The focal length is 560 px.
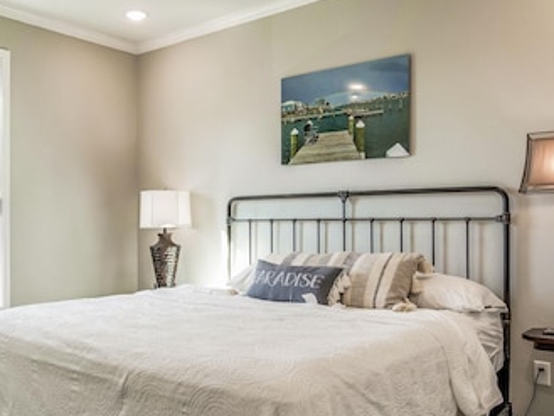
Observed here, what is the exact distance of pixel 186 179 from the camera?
465cm

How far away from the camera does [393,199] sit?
361 cm

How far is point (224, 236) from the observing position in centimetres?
438

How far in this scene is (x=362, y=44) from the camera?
12.3ft

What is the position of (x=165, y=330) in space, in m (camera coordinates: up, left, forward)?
(-0.50, 0.46, 2.23)

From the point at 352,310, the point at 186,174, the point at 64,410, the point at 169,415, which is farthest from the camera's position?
the point at 186,174

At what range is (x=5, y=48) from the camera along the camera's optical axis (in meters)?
3.97

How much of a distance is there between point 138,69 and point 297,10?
1685 mm

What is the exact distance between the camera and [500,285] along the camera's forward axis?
10.5 ft

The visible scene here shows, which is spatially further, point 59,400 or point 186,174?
point 186,174

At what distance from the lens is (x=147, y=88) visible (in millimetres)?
4952

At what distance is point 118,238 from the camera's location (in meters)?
4.79

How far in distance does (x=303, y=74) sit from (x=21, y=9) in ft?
6.93

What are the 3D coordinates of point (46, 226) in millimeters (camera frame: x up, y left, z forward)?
(-142, 1796, 4186)

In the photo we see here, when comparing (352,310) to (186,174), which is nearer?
(352,310)

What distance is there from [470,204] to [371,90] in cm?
94

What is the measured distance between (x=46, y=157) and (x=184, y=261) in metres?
1.38

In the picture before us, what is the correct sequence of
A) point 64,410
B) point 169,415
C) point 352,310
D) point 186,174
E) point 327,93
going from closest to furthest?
point 169,415 → point 64,410 → point 352,310 → point 327,93 → point 186,174

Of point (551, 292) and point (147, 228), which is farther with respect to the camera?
point (147, 228)

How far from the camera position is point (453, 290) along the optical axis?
3005 mm

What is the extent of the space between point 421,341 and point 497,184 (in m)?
1.33

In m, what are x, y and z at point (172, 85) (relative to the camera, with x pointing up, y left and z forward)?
(1.04, 0.90, 4.77)

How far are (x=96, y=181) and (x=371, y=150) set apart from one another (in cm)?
230
